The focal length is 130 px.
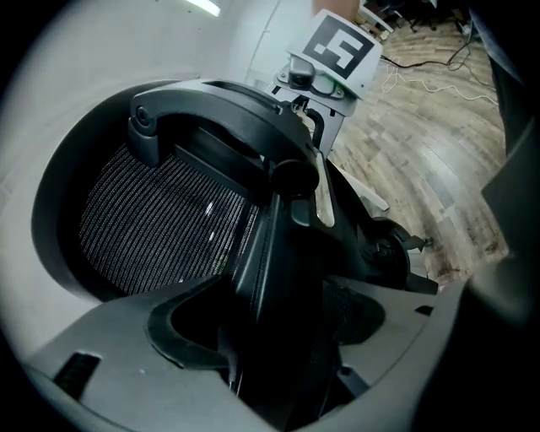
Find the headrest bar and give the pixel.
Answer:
(220, 110)

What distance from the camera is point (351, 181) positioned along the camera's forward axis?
913 millimetres
